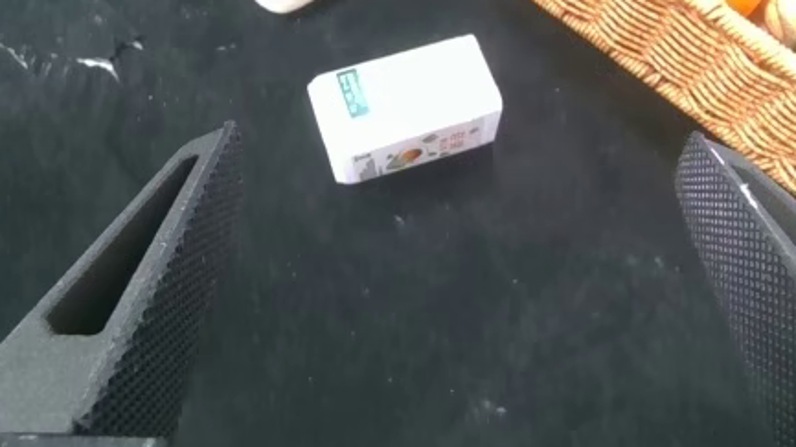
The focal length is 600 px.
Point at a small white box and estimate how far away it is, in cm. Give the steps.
Position in the image: (405, 107)
Endpoints: (321, 133), (495, 84)
Span in the image = sqrt((495 - 321)**2 + (133 - 84)**2) = 181 px
Actual span ~ 8.1 cm
Depth = focal length * actual span / span in the image = 600 * 8.1 / 181 = 26.9 cm
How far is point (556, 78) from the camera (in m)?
0.32
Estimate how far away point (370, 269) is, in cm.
27.6
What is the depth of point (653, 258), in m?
0.28
